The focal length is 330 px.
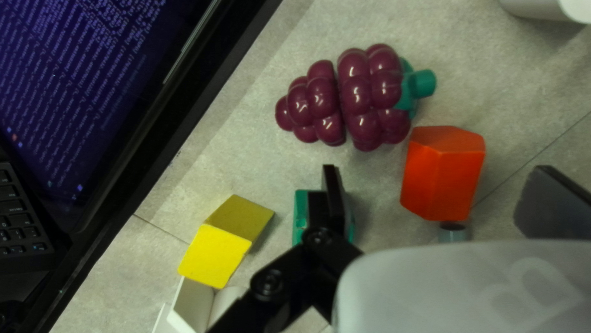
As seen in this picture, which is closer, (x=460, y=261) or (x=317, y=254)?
(x=460, y=261)

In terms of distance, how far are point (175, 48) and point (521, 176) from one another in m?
0.211

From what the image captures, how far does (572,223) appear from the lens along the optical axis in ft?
0.398

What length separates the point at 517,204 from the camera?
0.152 m

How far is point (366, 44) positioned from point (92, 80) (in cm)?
14.0

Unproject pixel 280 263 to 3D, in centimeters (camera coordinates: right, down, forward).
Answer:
(-0.5, 3.0, 10.4)

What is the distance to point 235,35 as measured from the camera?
163mm

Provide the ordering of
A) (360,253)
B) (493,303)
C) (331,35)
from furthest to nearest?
(331,35) > (360,253) > (493,303)

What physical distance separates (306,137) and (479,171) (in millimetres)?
86

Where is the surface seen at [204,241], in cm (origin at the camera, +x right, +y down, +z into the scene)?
(-4.9, 4.0, 17.5)

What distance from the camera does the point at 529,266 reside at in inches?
2.95

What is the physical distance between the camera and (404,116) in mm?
136

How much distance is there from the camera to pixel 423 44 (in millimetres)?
167

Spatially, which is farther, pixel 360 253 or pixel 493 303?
pixel 360 253

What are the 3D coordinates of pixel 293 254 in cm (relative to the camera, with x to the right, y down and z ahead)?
(-0.1, 2.9, 10.7)

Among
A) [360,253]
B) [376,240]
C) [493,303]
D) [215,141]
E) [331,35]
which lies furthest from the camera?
[376,240]

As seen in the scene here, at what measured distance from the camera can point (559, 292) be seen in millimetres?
68

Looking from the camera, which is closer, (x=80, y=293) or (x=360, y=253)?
(x=360, y=253)

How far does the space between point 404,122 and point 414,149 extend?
0.112ft

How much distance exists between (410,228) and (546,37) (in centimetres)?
13.0

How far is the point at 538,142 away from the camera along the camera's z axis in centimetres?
19.4

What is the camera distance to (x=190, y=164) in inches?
7.65

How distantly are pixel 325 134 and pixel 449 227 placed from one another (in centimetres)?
11.8
